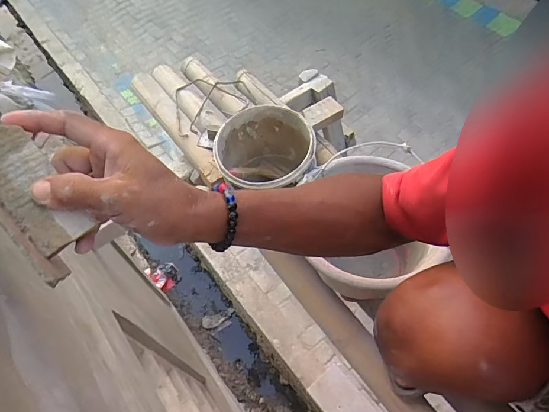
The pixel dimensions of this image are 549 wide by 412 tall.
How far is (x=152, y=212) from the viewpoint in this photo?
266 millimetres

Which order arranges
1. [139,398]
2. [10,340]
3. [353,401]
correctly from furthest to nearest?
1. [353,401]
2. [139,398]
3. [10,340]

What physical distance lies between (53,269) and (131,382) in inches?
9.61

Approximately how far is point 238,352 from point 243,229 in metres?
2.157

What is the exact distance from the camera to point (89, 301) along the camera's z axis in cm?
48.1

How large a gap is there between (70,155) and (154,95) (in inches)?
30.14

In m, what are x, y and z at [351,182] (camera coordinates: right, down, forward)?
(0.079, -0.025, 0.384)

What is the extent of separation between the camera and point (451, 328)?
0.285m

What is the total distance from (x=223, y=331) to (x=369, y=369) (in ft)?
5.934

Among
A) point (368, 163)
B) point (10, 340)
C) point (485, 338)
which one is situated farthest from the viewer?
point (368, 163)

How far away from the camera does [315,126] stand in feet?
2.863

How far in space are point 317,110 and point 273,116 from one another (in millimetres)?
210

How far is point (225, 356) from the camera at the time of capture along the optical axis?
224.8 cm

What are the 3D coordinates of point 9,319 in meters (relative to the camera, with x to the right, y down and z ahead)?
(-0.180, 0.077, 0.254)

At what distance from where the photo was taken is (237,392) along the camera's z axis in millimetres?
2128

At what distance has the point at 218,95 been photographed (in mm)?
977

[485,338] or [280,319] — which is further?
[280,319]

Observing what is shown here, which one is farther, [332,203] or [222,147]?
[222,147]

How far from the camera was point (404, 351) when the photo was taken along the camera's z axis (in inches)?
12.13

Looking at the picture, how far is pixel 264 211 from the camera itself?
0.325 meters

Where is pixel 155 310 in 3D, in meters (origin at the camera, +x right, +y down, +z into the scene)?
(-0.499, 0.439, 1.569)

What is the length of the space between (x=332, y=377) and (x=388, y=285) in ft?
4.919
